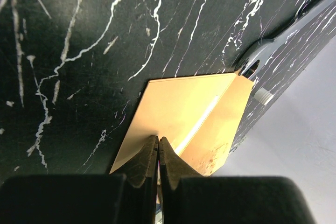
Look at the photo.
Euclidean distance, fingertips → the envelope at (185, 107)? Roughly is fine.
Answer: 3 cm.
